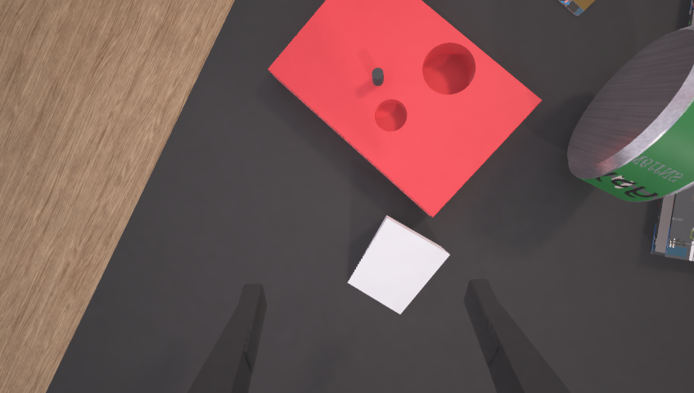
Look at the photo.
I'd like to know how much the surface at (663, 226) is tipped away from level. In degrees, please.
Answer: 89
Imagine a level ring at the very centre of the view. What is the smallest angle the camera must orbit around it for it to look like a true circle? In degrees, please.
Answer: 6
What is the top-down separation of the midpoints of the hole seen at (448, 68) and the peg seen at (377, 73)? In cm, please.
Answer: 4
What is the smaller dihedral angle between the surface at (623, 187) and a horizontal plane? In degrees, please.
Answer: 78
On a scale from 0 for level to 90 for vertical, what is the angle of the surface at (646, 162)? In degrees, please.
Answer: 52
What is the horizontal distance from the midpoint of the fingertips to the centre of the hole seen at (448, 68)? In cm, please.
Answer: 13
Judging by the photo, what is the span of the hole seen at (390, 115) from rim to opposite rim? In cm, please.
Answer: 2
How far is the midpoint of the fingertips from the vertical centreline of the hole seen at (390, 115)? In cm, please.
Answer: 9
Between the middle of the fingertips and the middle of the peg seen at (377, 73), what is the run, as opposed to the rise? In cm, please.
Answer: 12
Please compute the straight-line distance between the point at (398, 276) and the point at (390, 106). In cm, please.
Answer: 11
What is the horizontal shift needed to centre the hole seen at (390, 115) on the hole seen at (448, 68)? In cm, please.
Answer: 5
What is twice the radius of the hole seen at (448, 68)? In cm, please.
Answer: 3
